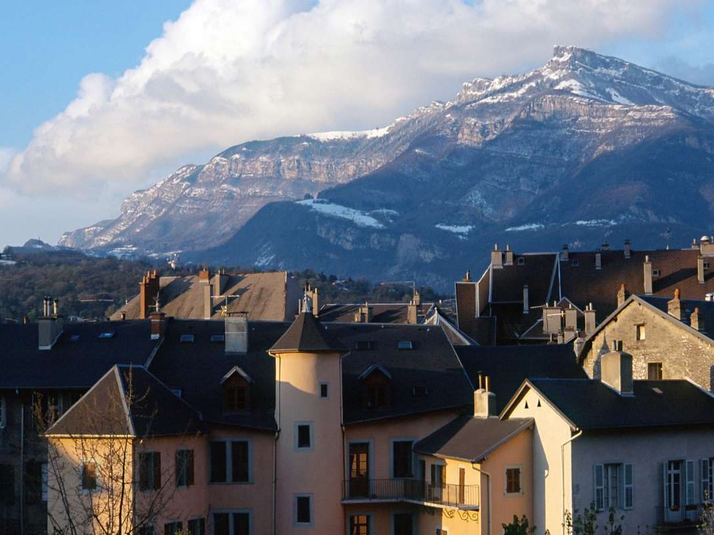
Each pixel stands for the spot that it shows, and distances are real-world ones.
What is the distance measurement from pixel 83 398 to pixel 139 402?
247cm

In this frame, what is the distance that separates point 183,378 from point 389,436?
9.54 m

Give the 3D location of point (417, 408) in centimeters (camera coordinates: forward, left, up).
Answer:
(5978, -272, -629)

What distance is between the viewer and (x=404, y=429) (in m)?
59.8

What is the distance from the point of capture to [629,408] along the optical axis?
178ft

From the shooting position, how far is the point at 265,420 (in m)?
58.5

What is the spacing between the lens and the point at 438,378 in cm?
6183

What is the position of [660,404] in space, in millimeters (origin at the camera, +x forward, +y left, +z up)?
(55039, -12483, -5663)

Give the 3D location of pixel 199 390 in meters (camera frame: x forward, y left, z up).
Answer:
(59.28, 6.94, -5.45)

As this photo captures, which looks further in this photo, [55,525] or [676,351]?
[676,351]

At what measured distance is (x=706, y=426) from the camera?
181 ft

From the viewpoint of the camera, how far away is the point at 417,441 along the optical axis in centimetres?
5975

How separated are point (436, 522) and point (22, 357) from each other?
20625mm

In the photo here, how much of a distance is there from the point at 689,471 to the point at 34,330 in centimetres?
3110

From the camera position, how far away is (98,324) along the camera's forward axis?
64.8 metres

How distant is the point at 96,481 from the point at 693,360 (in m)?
25.7

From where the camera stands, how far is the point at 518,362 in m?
66.0

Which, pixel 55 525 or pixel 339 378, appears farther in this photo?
pixel 339 378

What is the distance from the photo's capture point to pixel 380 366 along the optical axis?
60.0 m

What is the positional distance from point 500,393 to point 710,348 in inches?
430
